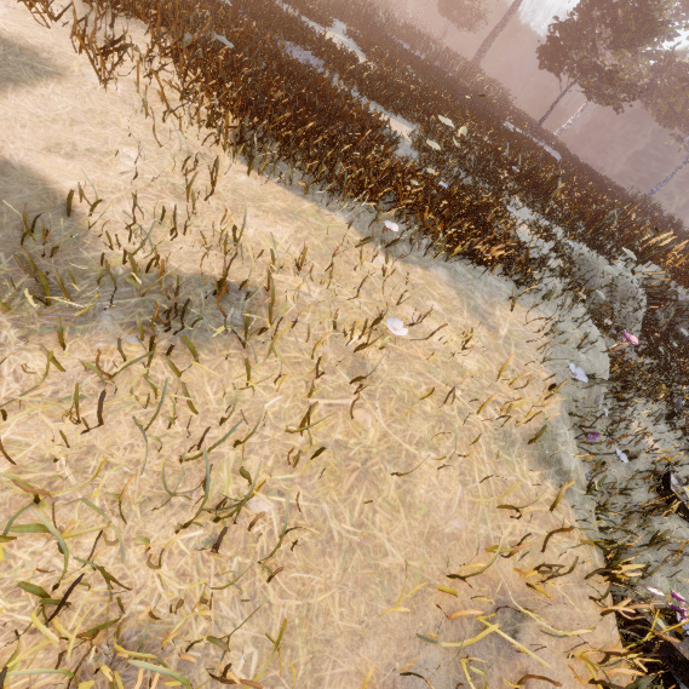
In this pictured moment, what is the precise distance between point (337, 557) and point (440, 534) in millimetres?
832

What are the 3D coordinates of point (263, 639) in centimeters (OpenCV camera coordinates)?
(-42, 152, 204)

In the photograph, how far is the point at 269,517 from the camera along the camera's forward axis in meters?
2.41

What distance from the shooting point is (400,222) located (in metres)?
5.63

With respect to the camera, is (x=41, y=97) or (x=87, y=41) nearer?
(x=41, y=97)

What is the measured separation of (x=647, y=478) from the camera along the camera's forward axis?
6.12 meters

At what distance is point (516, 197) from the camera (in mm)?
10440

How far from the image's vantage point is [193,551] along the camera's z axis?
2160 mm

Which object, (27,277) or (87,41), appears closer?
(27,277)

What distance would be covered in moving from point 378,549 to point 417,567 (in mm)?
298

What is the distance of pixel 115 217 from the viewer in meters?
3.40

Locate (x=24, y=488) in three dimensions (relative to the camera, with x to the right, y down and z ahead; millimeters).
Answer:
(-1426, 641, 1770)

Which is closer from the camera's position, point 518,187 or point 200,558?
point 200,558

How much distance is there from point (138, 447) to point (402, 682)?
204cm

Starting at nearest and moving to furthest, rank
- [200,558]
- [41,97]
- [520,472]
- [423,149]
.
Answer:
1. [200,558]
2. [520,472]
3. [41,97]
4. [423,149]

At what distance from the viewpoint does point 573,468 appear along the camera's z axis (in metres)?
3.78

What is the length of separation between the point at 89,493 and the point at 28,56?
473cm

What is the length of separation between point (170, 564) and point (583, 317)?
6.24 m

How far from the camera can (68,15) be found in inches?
193

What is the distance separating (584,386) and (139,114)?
258 inches

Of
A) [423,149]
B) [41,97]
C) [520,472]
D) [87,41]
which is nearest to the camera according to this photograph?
[520,472]

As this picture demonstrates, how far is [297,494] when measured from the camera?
2.44 metres

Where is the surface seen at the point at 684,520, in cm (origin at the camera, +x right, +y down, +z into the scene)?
(526, 270, 598)
